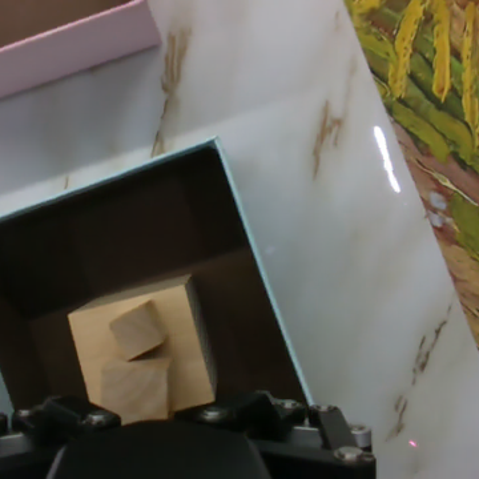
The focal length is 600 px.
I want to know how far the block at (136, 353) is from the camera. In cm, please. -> Close to 27.5cm.
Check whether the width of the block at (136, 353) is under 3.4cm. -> yes
